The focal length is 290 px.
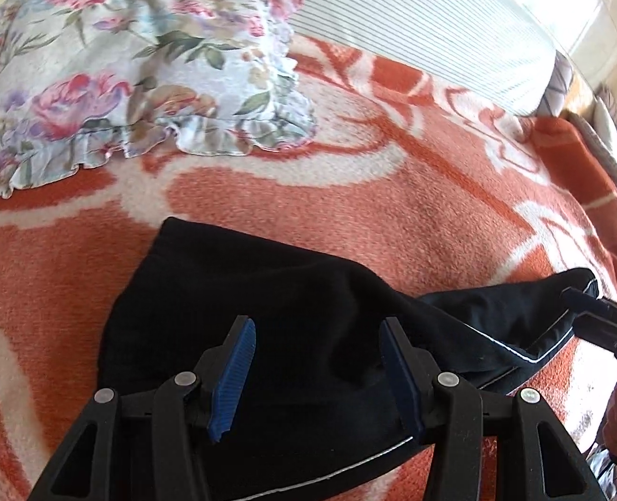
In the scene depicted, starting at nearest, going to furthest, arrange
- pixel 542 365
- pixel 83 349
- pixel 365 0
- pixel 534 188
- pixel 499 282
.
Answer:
pixel 83 349
pixel 542 365
pixel 499 282
pixel 365 0
pixel 534 188

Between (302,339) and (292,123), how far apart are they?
256 mm

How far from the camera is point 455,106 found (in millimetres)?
539

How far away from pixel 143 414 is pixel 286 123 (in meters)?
0.323

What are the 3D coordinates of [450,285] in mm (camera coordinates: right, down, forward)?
(149, 37, 281)

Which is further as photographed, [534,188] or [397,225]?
[534,188]

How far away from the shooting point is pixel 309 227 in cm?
25.9

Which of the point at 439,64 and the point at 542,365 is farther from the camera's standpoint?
the point at 439,64

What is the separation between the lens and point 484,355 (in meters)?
0.187

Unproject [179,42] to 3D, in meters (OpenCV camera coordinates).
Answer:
(-0.134, -0.212, 0.221)

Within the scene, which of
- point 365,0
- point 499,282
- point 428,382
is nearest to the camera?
point 428,382

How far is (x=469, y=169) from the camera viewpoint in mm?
391

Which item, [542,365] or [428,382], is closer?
[428,382]

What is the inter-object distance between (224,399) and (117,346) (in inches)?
4.85

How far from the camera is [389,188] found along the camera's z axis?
32.7 cm

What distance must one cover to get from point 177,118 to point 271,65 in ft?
0.447

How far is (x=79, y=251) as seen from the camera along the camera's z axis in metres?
0.182

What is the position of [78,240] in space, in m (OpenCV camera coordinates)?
(-0.189, -0.008, 0.185)

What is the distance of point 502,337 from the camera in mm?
231

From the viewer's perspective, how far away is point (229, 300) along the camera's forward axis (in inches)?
6.68

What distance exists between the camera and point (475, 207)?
0.351 metres

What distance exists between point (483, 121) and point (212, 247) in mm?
707

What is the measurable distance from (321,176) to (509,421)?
275 mm
